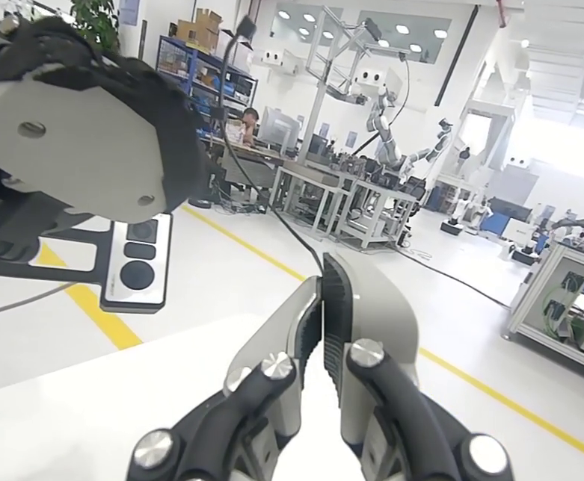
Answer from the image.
Camera-to-point (x=228, y=0) range? (in m) Just the number.
5.11
Order point (x=511, y=268) and point (x=157, y=473) by distance to the camera: which is closest?
point (x=157, y=473)
Which is the more faraway one, point (x=564, y=364) or point (x=221, y=216)?
point (x=221, y=216)
Relative to the camera, is point (x=42, y=395) nearer than point (x=477, y=106)?
yes
